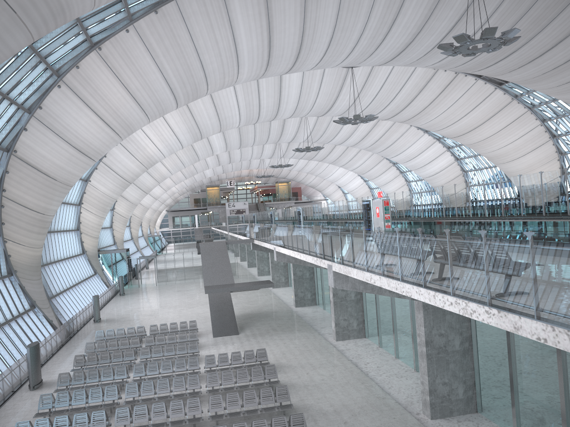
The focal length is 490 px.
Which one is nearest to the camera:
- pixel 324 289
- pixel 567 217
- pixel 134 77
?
pixel 567 217

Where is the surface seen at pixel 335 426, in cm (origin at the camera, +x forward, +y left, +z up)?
(1484, -151, -640)

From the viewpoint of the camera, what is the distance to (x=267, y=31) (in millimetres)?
27673

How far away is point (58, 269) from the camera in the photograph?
3596 centimetres

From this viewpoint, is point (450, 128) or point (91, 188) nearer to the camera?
point (91, 188)

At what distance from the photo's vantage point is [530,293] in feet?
19.5

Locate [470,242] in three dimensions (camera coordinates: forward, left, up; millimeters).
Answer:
(7169, -2688, -424)

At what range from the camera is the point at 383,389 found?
17820 mm

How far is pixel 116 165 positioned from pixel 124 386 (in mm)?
28143

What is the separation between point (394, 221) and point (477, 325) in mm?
7280

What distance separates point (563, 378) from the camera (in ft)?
37.8

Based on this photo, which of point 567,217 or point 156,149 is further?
point 156,149

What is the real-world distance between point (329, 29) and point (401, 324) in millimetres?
17730

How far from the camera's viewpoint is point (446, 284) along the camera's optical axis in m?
7.93

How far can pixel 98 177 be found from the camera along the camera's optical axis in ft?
144

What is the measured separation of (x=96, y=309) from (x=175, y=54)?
18202 mm

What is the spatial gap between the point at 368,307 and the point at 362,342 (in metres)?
1.71

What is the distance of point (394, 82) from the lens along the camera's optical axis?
154 ft

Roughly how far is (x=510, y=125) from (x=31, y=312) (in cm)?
4655

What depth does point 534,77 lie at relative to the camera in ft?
121

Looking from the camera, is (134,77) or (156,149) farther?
(156,149)

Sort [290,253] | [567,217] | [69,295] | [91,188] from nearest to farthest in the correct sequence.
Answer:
1. [567,217]
2. [290,253]
3. [69,295]
4. [91,188]

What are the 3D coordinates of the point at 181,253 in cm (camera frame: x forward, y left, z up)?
(5485, 1147, -448)
